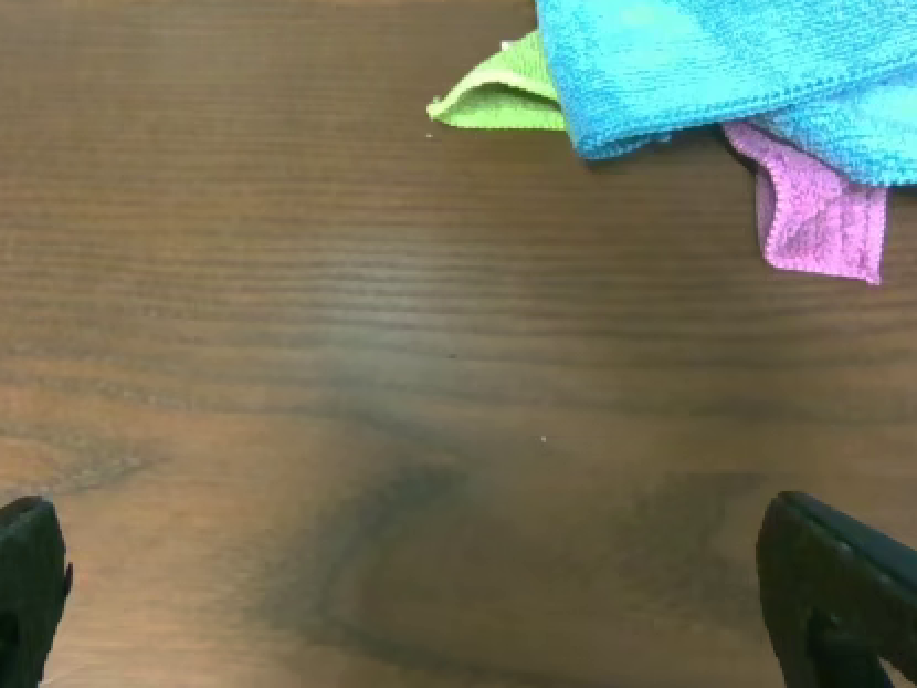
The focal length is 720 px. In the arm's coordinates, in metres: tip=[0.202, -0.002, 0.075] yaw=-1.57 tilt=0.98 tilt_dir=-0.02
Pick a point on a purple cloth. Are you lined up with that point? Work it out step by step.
Purple cloth: at (820, 213)
Spot straight below the gripper: (391, 628)
Error right in the image ≈ 0.131 m
Error up in the image ≈ 0.116 m
Image right, in the arm's axes = (cos(yaw), sin(yaw)) = (cos(-1.57), sin(-1.57)) = (0.001, -1.000)
Image up, in the arm's axes = (-sin(yaw), cos(yaw)) = (1.000, 0.001)
Move = error right × image right + error up × image up = 0.131 × (0.001, -1.000) + 0.116 × (1.000, 0.001) = (0.116, -0.131) m
Goal = tip + move = (0.202, -0.002) + (0.116, -0.131) = (0.318, -0.133) m
Length of the move = √(0.116² + (-0.131)²) = 0.175 m
Lined up (within 0.02 m)? 0.175 ≥ 0.02, so no
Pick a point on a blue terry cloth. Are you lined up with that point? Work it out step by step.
Blue terry cloth: at (743, 3)
Spot straight below the gripper: (391, 628)
Error right in the image ≈ 0.101 m
Error up in the image ≈ 0.161 m
Image right, in the arm's axes = (cos(yaw), sin(yaw)) = (cos(-1.57), sin(-1.57)) = (0.001, -1.000)
Image up, in the arm's axes = (-sin(yaw), cos(yaw)) = (1.000, 0.001)
Move = error right × image right + error up × image up = 0.101 × (0.001, -1.000) + 0.161 × (1.000, 0.001) = (0.161, -0.101) m
Goal = tip + move = (0.202, -0.002) + (0.161, -0.101) = (0.363, -0.103) m
Length of the move = √(0.161² + (-0.101)²) = 0.190 m
Lined up (within 0.02 m)? 0.190 ≥ 0.02, so no
